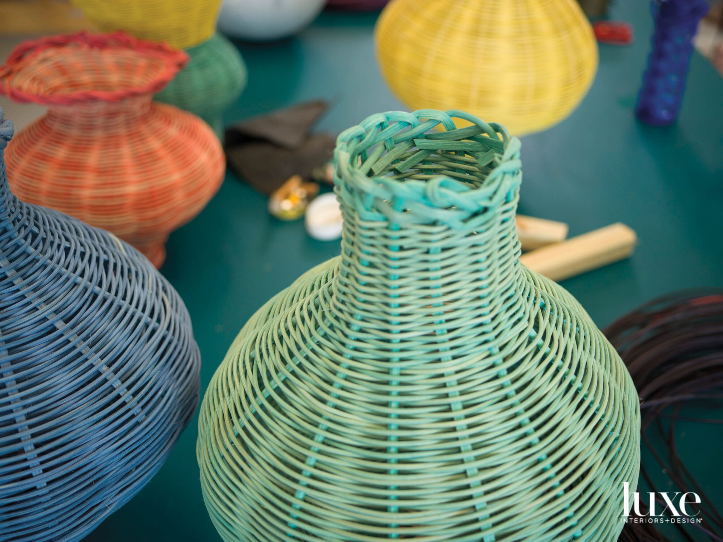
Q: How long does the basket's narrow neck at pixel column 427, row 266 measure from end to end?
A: 8.1 centimetres
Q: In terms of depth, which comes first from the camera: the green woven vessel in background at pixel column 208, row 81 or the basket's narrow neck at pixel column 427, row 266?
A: The basket's narrow neck
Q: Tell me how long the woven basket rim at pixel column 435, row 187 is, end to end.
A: 8.3 centimetres
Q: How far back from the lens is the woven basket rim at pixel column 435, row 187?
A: 39.3 centimetres
